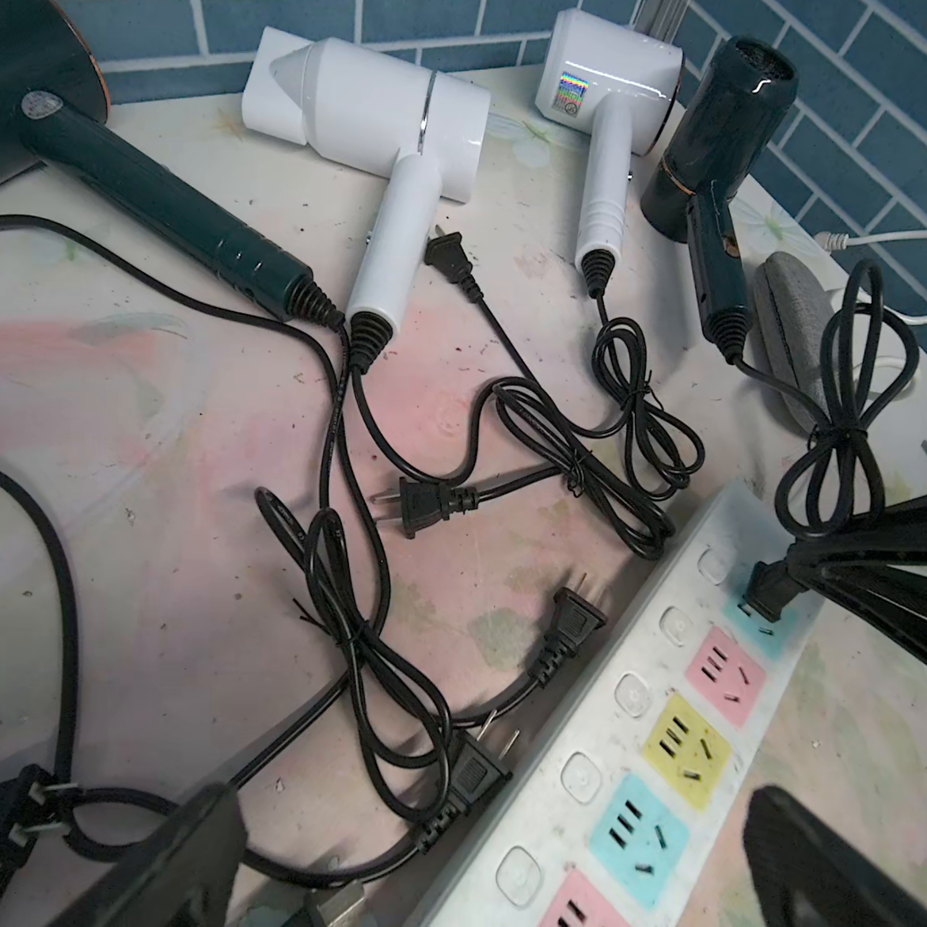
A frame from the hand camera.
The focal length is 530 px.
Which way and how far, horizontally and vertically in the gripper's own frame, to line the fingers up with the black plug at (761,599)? Right: 132 mm, down: 78 mm.
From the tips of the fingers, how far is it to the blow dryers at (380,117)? Roughly 366 mm.
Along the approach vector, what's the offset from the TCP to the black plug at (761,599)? Roughly 149 mm.
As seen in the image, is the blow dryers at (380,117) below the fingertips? No.
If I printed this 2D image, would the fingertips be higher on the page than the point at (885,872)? Yes.
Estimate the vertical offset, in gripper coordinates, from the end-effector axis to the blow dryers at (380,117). Up: 131 mm.
